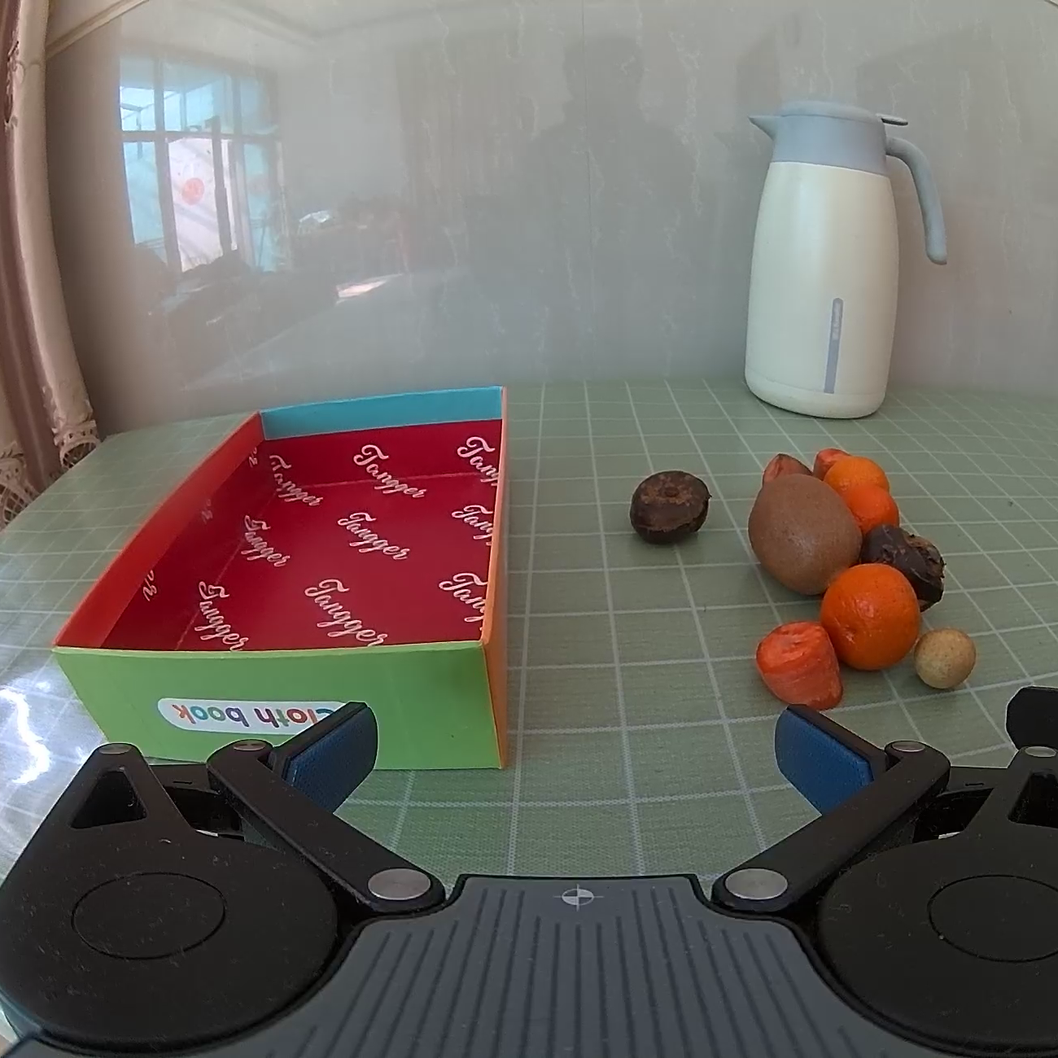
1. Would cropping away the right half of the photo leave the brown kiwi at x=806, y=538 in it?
no
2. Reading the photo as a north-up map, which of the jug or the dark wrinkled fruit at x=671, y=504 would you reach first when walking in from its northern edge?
the jug
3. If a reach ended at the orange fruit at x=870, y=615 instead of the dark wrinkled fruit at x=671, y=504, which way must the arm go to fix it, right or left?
left
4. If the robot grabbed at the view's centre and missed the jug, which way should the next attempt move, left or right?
right
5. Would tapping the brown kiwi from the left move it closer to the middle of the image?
no
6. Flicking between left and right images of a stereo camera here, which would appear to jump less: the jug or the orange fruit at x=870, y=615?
the jug
